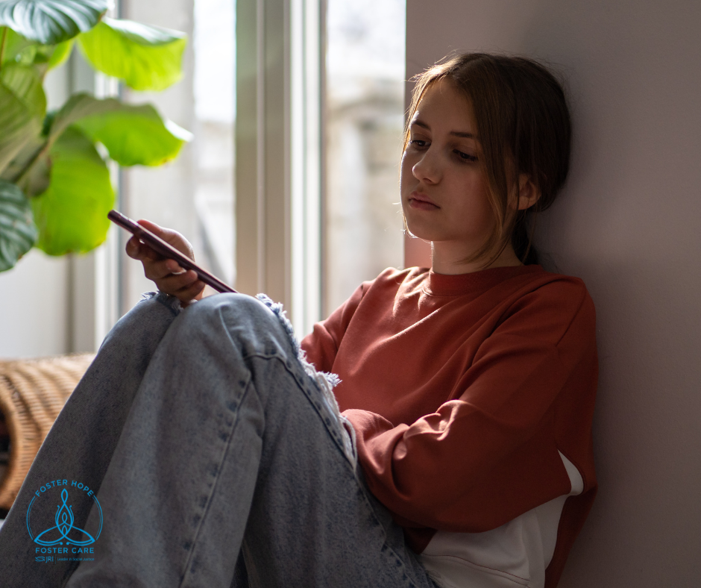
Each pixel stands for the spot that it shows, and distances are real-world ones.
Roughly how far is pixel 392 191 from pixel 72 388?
89 centimetres

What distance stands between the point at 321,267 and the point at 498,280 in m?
0.82

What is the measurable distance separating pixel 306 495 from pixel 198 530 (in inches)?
5.2

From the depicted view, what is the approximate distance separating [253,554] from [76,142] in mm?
1396

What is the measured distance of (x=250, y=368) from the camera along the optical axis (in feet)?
2.43

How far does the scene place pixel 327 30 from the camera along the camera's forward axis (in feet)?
5.48

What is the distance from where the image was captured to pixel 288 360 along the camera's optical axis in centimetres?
76

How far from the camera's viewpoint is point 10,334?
7.26 ft

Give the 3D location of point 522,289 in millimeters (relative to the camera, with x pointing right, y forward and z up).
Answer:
(238, 904, 7)

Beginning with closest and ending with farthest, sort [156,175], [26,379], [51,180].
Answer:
[26,379]
[51,180]
[156,175]

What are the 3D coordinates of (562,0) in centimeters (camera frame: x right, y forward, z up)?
(32, 97, 44)

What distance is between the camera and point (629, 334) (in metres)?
0.88

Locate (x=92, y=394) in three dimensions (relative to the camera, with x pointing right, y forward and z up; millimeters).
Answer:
(-331, 837, -129)

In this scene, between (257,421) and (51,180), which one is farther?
(51,180)

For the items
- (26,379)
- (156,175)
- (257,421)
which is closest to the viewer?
(257,421)

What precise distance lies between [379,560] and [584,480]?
1.00ft

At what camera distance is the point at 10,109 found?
5.03ft

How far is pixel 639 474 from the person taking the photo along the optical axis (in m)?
0.87

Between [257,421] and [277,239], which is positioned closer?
[257,421]

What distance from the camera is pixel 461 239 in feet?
3.29

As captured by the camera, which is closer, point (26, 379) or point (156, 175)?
point (26, 379)

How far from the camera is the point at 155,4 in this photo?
221cm

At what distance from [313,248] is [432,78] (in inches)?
30.7
